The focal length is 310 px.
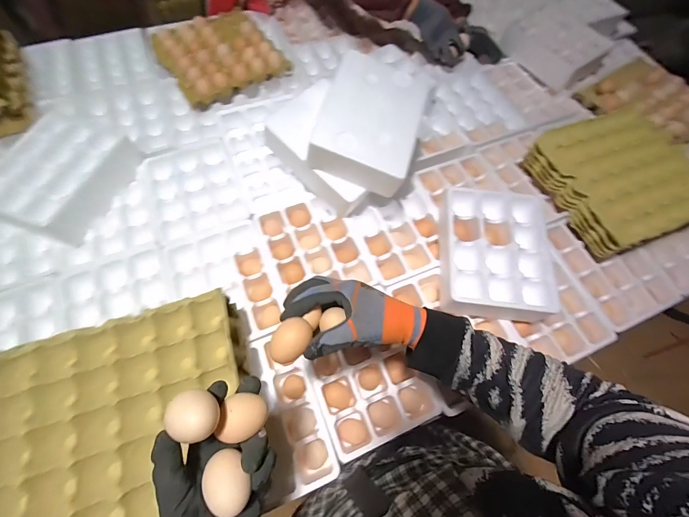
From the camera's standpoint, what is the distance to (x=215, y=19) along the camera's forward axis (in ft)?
2.784

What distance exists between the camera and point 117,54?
850mm

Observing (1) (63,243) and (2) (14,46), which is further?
(2) (14,46)

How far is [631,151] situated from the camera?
0.661m

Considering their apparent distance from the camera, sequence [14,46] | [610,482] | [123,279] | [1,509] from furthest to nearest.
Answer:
[14,46] → [123,279] → [1,509] → [610,482]

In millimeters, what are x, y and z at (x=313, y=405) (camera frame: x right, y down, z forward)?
(-51, 242, 509)

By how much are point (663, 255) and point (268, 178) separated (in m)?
0.875

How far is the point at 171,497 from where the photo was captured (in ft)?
0.828

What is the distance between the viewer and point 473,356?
34.0 cm

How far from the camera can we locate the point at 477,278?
0.548 metres

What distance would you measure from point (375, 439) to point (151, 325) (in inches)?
14.77

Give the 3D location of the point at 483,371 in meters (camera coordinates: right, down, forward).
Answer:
(0.152, 0.123, 0.337)

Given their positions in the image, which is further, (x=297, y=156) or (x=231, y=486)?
(x=297, y=156)

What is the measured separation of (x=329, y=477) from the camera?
46.8cm

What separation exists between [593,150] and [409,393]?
654 mm

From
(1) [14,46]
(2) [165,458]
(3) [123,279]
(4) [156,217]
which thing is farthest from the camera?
(1) [14,46]

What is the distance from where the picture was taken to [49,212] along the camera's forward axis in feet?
1.820

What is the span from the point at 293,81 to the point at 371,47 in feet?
0.855

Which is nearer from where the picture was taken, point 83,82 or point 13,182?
point 13,182

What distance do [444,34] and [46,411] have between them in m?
1.067

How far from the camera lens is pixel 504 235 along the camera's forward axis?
23.73 inches

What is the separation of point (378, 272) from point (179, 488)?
439mm

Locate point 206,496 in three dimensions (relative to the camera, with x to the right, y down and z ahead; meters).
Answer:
(-0.119, 0.204, 0.266)
